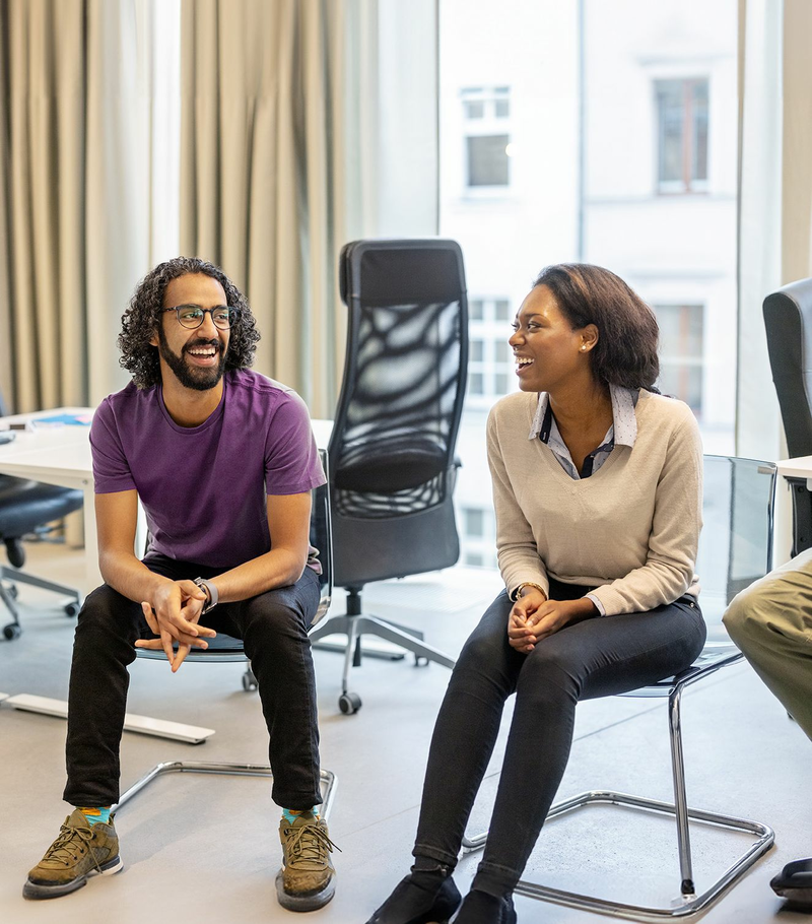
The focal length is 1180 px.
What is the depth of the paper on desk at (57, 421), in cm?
336.3
